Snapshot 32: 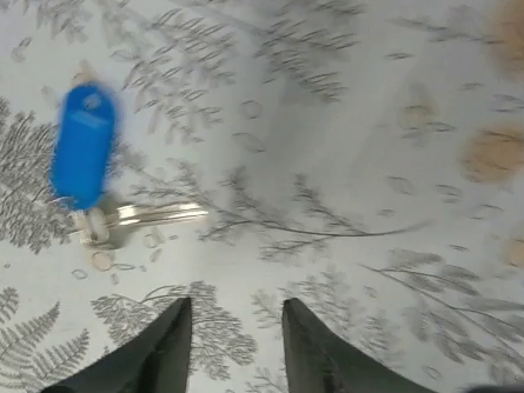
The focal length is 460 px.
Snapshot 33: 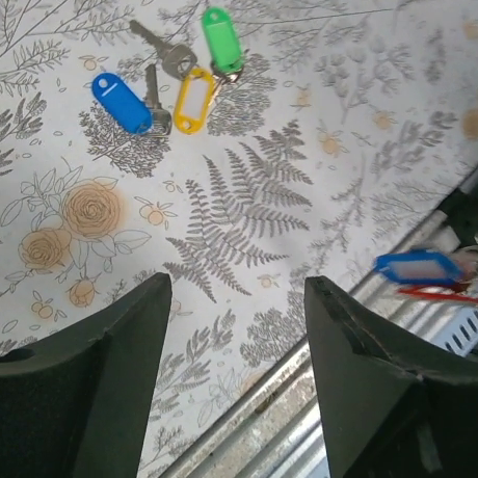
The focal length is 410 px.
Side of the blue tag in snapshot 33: left.
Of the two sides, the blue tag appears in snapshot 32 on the left.
